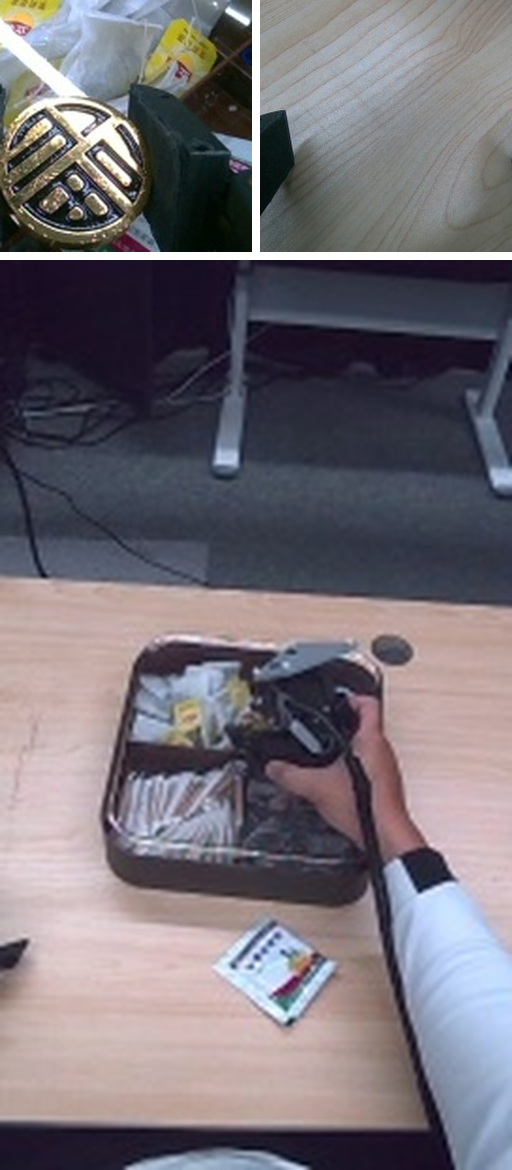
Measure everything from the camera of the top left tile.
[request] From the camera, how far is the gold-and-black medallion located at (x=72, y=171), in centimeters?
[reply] About 8.5 centimeters from the camera.
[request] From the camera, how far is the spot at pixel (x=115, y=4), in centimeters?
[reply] About 16.3 centimeters from the camera.
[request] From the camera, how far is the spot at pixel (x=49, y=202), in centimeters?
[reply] About 8.1 centimeters from the camera.
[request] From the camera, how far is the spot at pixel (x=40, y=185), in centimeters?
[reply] About 8.3 centimeters from the camera.
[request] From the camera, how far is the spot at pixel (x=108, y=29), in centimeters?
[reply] About 14.8 centimeters from the camera.
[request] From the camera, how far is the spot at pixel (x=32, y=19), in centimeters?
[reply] About 14.8 centimeters from the camera.
